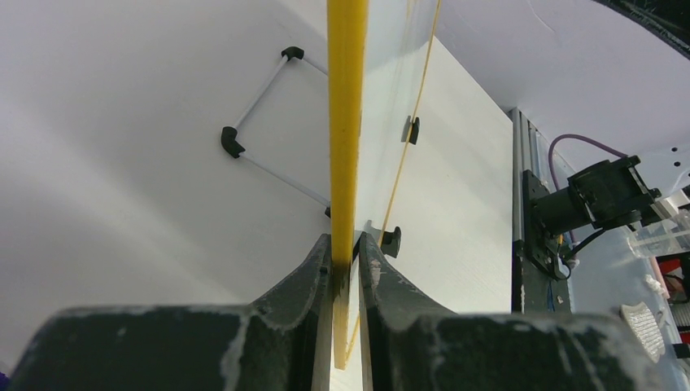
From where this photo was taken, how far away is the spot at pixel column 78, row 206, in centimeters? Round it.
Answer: Around 19 centimeters
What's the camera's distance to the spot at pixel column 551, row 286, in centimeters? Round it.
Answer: Around 49 centimeters
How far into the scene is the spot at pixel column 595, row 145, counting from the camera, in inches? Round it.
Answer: Around 30 inches
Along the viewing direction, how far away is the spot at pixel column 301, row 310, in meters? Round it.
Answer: Around 0.07 meters
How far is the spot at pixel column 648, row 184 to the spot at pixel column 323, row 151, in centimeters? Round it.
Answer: Around 42 centimeters
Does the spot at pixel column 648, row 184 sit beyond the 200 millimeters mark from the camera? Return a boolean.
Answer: True
